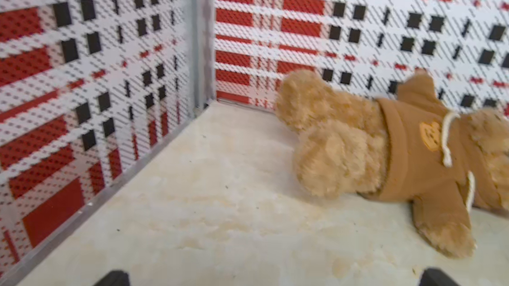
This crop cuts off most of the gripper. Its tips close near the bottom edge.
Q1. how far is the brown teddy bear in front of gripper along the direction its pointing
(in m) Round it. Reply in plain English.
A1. Approx. 0.21 meters.

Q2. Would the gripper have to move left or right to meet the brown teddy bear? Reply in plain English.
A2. That's right.

